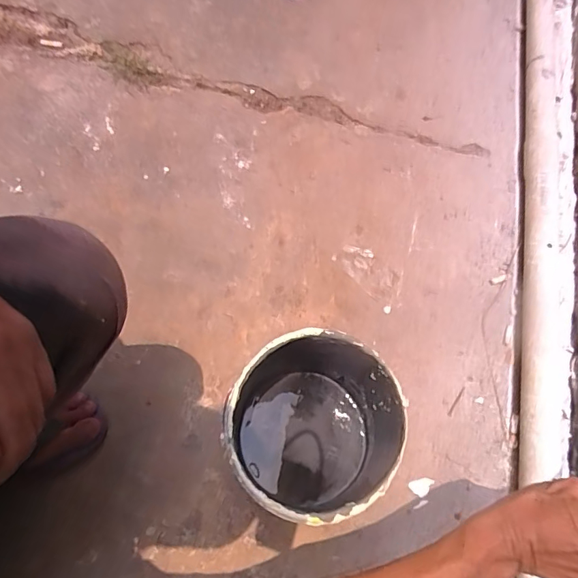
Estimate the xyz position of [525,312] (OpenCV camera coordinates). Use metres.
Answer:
(0.336, 0.034, 0.645)

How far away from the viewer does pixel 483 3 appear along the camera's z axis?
0.970m

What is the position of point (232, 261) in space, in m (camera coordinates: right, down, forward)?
(-0.086, -0.042, 0.684)

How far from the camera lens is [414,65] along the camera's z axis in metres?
0.863

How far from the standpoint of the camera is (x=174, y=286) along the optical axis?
65.9 centimetres

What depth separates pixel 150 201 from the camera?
2.336ft

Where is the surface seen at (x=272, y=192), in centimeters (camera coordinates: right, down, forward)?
(-2.7, -15.6, 73.4)

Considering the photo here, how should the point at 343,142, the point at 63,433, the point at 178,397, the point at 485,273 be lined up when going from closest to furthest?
the point at 63,433 → the point at 178,397 → the point at 485,273 → the point at 343,142

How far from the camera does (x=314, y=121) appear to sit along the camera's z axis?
80.0 cm

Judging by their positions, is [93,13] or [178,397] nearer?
[178,397]

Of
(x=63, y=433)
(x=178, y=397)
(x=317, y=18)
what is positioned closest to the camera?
(x=63, y=433)

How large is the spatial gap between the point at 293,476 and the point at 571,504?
0.292 metres

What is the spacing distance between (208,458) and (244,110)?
0.575 m

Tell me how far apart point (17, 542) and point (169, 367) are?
0.259m

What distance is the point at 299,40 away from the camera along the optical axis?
85.7cm

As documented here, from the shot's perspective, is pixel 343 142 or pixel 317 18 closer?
pixel 343 142

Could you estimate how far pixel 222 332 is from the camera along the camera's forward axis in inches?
25.17

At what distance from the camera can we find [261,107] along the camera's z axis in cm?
80.0

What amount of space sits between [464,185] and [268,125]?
349mm

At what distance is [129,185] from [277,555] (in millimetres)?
573

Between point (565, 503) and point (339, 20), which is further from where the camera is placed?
point (339, 20)

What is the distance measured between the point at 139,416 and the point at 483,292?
0.532m

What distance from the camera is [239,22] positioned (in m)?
0.856
